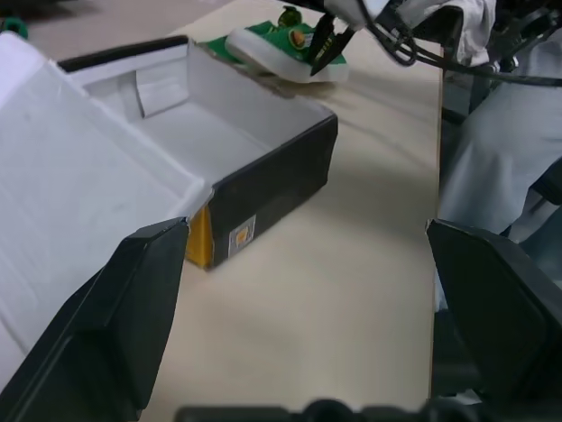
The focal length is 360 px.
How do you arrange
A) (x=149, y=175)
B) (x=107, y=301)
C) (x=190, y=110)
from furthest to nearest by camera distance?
(x=190, y=110)
(x=149, y=175)
(x=107, y=301)

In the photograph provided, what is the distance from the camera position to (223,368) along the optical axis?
0.19 meters

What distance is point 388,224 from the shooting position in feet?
0.94

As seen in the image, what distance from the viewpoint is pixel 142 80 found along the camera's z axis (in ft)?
1.04

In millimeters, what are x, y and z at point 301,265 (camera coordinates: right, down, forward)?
(14, 38, 247)

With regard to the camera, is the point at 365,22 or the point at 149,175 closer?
the point at 149,175

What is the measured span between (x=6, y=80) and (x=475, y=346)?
0.986 ft

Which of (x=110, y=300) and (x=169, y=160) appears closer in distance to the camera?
(x=110, y=300)

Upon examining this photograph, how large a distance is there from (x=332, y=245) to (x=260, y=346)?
9.5 centimetres

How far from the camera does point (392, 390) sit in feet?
0.64

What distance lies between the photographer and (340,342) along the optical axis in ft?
0.69

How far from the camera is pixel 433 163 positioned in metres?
0.36

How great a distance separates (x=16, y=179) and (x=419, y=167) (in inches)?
12.97

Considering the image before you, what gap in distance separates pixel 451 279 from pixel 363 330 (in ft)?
0.47

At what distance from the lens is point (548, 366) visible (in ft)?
0.20

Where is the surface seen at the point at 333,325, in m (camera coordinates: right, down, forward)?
(0.032, 0.070, 0.219)

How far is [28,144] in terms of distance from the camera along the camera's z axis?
0.735ft

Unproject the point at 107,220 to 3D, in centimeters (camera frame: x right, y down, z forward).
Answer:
(-9.5, 0.5, 19.4)

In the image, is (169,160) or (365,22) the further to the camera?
(365,22)

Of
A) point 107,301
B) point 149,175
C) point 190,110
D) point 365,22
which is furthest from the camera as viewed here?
point 190,110

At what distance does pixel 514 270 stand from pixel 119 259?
0.08 metres

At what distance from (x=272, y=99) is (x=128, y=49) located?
12.7 cm

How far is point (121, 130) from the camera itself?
0.21m
